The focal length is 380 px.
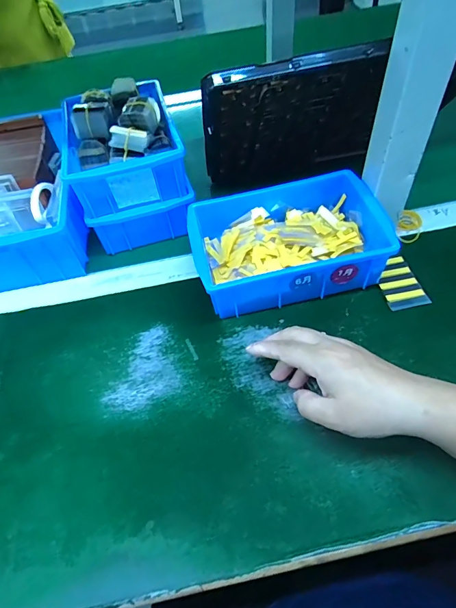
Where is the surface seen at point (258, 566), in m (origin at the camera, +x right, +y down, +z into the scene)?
(0.022, 0.193, 0.282)

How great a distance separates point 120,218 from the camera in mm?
458

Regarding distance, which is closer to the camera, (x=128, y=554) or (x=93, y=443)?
(x=128, y=554)

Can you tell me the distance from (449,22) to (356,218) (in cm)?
19.6

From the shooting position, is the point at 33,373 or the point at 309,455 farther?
the point at 33,373

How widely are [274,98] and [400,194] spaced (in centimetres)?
17.0

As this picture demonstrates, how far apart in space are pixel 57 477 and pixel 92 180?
29.9 cm

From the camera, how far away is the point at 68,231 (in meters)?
0.447

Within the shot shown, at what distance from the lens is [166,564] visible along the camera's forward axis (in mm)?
288

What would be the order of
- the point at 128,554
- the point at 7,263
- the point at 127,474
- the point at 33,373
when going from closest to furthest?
the point at 128,554 → the point at 127,474 → the point at 33,373 → the point at 7,263

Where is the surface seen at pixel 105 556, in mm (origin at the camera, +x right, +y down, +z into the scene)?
(-93, 192, 292)

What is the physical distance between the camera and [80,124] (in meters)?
0.467

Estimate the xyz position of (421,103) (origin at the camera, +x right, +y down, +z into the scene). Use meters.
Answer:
(0.172, -0.178, 0.340)

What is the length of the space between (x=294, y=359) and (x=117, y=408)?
0.587 feet

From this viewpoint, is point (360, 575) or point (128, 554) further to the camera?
point (360, 575)

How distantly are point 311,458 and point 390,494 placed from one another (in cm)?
6.4

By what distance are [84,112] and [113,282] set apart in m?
0.207

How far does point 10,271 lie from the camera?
17.79 inches

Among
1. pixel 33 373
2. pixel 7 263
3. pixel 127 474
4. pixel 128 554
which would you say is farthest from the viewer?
pixel 7 263

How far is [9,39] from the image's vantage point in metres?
0.995

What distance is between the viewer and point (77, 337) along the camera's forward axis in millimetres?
421

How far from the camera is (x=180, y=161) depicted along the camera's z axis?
0.425 metres

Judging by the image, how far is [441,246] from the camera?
590 mm
